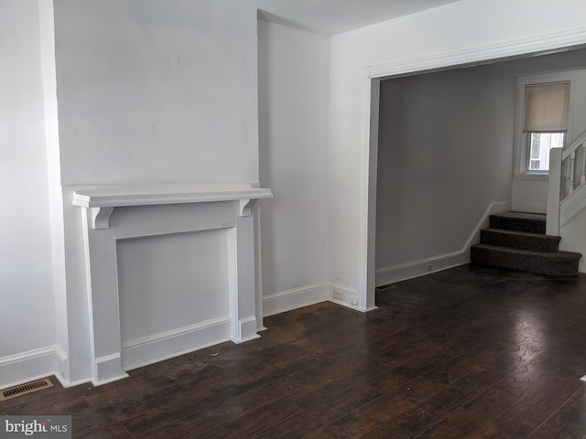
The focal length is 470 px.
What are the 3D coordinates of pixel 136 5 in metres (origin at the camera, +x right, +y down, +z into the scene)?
(-0.98, -1.35, 2.95)

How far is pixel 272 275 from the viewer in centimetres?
410

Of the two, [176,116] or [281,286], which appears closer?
[176,116]

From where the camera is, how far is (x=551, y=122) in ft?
21.9

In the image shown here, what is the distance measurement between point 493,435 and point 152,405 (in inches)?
71.7

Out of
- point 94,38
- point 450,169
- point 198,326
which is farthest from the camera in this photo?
point 450,169

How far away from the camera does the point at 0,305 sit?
110 inches

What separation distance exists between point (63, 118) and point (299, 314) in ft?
8.05

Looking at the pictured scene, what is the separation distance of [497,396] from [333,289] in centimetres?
198

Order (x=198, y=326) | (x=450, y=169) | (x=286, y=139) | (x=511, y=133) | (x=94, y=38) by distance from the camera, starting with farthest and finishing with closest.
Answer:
1. (x=511, y=133)
2. (x=450, y=169)
3. (x=286, y=139)
4. (x=198, y=326)
5. (x=94, y=38)

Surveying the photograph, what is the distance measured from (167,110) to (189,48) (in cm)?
46

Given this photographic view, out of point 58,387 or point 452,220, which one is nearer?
point 58,387

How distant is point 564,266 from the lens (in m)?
5.57

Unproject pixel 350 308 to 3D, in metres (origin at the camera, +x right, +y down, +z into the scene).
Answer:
(0.53, 0.82, 4.31)

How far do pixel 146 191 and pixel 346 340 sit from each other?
1.85m

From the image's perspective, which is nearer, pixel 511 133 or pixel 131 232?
pixel 131 232

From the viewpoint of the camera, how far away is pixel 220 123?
342cm

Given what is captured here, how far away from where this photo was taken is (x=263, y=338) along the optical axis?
3.60 m

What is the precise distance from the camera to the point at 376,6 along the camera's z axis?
11.4 feet

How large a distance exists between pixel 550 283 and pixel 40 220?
509 centimetres

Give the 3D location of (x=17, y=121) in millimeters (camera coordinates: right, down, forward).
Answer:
(-1627, -582, 2770)

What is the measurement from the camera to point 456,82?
5.67m

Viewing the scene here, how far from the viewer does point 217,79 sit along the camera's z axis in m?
3.37
